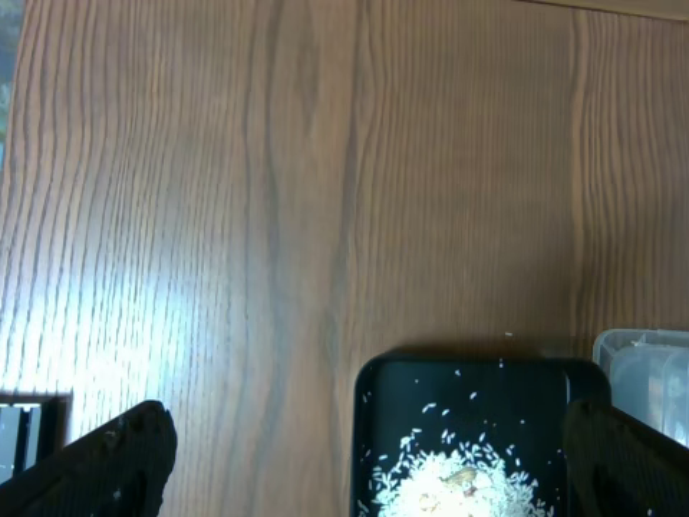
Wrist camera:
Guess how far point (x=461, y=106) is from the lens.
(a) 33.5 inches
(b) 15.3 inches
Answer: (b)
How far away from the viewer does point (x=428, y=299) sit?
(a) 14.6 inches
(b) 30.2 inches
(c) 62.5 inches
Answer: (a)
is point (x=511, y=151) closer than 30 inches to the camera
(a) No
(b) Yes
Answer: (b)
